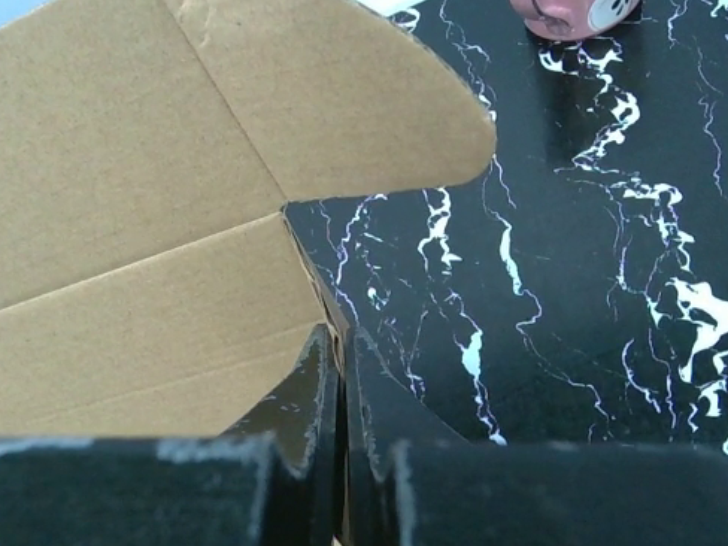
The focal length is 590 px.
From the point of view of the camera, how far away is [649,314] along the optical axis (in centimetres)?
31.9

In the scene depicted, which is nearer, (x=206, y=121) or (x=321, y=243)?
(x=206, y=121)

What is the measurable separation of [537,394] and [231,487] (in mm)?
311

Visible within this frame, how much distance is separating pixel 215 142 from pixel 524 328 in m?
0.262

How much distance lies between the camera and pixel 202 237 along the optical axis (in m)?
0.136

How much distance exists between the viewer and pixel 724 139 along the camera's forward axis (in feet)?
1.147

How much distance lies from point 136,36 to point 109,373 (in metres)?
0.102

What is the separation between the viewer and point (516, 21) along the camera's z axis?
466 millimetres

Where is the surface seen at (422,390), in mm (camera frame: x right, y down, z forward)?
(35, 69, 349)

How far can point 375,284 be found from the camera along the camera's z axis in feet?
1.308

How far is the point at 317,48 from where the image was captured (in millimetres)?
104

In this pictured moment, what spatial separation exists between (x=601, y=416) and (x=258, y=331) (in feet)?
0.721

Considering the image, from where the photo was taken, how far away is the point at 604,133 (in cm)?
38.4

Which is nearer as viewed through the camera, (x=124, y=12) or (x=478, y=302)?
(x=124, y=12)

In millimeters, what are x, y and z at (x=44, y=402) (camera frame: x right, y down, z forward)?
(-100, 40, 179)

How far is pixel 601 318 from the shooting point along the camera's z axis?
1.074 feet

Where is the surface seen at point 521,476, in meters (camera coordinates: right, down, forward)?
(0.009, 0.011, 0.033)

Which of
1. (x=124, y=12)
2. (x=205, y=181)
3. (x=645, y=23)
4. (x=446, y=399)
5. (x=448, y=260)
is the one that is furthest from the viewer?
(x=645, y=23)

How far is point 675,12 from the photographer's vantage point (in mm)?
408

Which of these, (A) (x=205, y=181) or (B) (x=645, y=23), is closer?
(A) (x=205, y=181)

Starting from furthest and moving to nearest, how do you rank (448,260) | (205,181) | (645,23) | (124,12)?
1. (645,23)
2. (448,260)
3. (205,181)
4. (124,12)

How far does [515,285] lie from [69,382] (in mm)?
259

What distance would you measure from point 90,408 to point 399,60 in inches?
5.69
